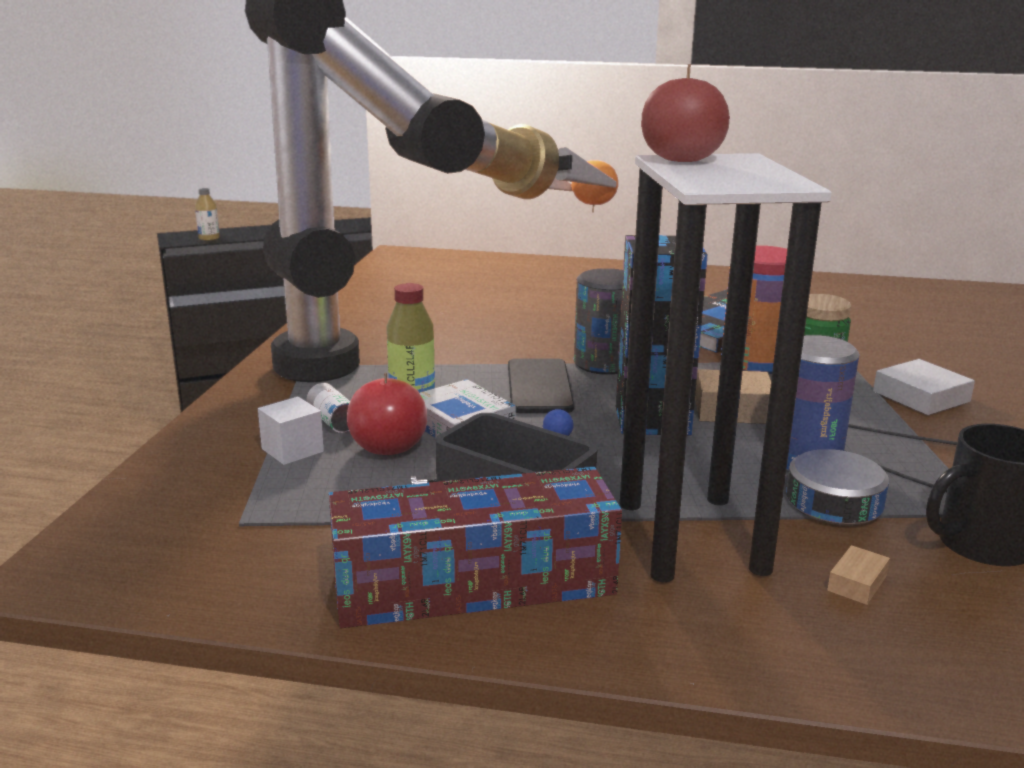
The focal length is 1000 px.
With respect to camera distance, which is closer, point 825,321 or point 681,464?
point 681,464

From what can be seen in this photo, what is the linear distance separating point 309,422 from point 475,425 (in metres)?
0.17

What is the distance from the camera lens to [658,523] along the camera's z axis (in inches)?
30.30

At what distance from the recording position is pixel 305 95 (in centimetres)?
104.2

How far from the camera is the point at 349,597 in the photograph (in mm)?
724

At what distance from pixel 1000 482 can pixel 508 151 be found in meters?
0.63

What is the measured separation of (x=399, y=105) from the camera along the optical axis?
41.27 inches

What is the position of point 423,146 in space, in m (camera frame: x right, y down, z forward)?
(-0.092, -0.247, 1.042)

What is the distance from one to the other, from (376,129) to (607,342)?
0.68 m

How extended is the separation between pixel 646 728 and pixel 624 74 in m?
1.10

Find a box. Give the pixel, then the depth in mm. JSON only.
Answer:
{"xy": [923, 386], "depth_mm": 1086}

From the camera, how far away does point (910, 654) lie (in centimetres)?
71.3

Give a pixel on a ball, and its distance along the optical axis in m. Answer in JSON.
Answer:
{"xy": [558, 422], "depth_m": 0.997}

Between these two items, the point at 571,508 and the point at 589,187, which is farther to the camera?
the point at 589,187

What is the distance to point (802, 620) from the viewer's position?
0.75 meters

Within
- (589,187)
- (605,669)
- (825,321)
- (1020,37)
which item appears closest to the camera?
(605,669)

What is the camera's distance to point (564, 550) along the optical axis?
2.456 feet

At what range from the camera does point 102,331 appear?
12.671 feet

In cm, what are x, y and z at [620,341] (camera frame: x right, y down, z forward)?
(11.4, -4.5, 104.9)
